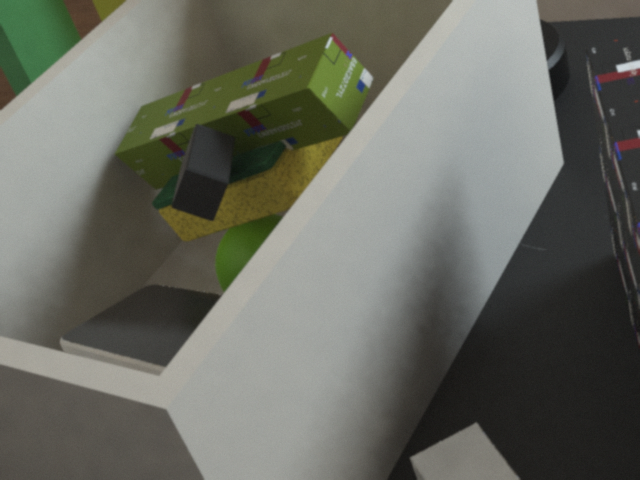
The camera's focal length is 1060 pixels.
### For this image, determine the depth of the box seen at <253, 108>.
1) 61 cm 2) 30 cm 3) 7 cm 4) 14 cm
1) 61 cm

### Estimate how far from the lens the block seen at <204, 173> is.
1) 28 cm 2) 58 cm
2) 58 cm

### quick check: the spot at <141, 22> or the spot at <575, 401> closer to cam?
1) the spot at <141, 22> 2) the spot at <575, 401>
2) the spot at <575, 401>

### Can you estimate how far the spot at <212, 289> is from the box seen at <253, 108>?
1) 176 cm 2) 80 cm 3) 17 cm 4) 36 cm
3) 17 cm

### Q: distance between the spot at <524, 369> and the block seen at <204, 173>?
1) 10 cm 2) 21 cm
2) 21 cm

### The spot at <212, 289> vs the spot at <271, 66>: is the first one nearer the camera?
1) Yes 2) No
2) No

